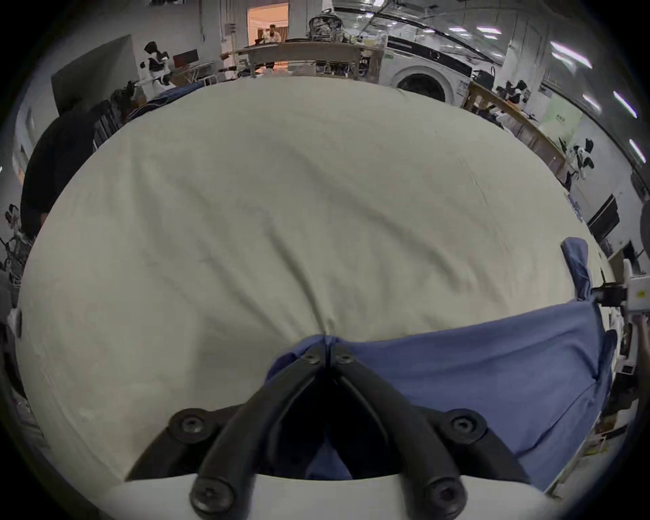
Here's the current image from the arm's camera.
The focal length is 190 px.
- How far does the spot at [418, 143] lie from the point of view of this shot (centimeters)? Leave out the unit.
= 21.6
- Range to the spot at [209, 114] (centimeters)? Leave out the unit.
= 23.7
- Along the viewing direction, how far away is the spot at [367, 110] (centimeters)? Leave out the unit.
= 26.6
